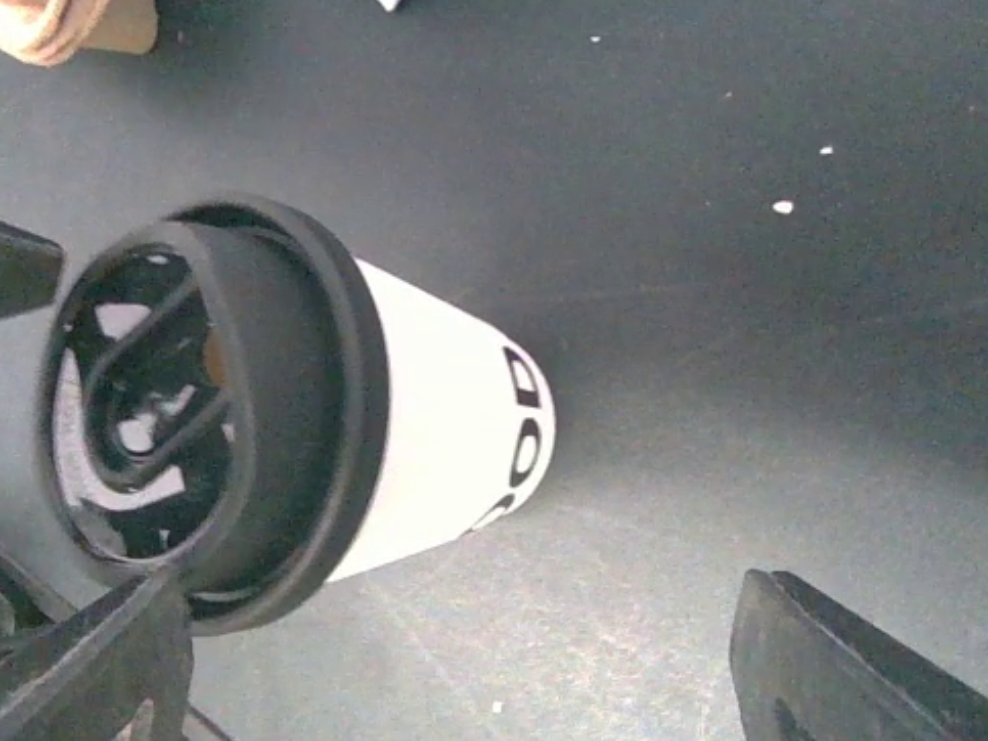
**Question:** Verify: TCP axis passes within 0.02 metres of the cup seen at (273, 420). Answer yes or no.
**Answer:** no

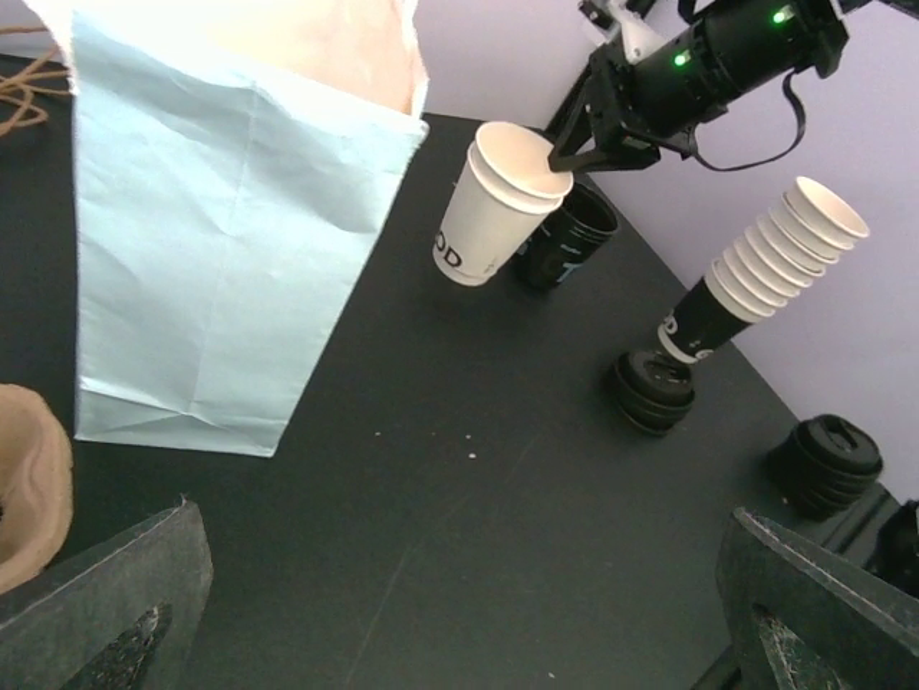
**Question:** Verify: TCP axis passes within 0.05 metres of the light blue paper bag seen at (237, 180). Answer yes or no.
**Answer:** no

